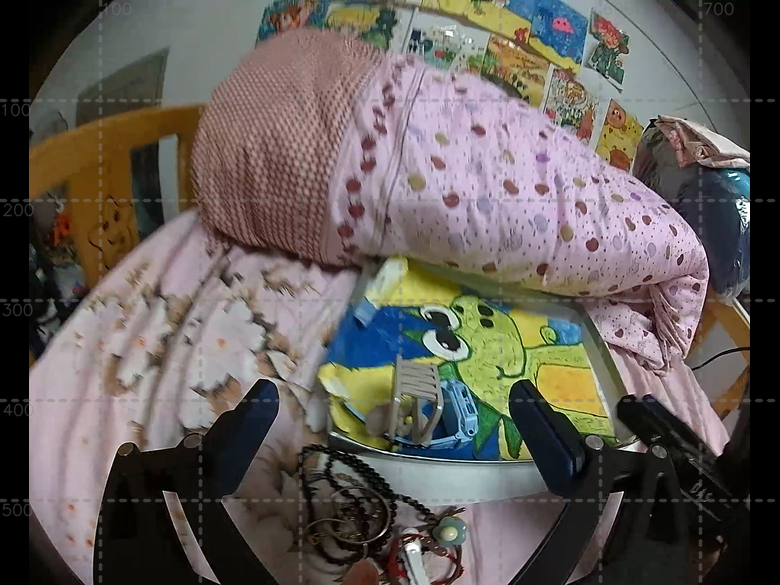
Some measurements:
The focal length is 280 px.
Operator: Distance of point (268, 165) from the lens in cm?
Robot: 26.0
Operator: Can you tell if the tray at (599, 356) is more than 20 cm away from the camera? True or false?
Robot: True.
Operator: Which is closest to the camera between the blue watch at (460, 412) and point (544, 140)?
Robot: blue watch at (460, 412)
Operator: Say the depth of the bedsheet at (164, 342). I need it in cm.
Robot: 18.8
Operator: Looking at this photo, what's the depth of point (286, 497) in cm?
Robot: 14.7
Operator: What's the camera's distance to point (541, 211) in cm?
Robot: 26.5
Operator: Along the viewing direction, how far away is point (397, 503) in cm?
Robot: 16.4
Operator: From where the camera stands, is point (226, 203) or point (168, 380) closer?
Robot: point (168, 380)
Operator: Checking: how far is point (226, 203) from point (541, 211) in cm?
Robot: 37.2
